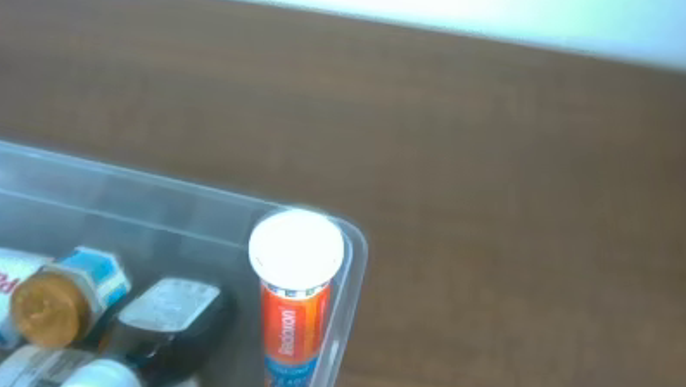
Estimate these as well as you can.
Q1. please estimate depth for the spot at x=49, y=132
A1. approx. 0.455 m

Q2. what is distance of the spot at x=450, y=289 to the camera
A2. approx. 0.368 m

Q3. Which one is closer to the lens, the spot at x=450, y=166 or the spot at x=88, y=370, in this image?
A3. the spot at x=88, y=370

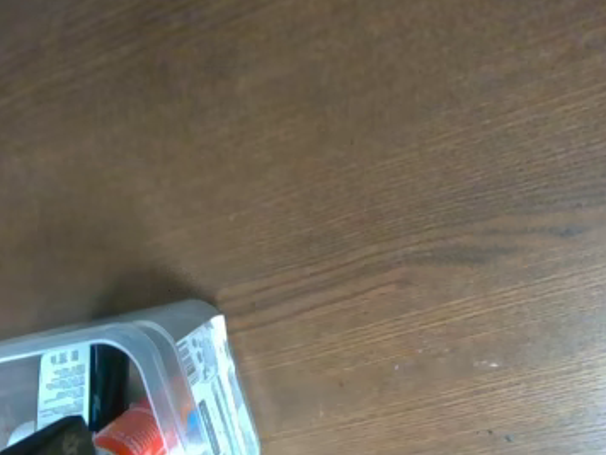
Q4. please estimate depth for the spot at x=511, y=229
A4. approx. 0.293 m

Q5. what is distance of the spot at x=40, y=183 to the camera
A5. approx. 0.366 m

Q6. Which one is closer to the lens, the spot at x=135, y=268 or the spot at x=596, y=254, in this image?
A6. the spot at x=596, y=254

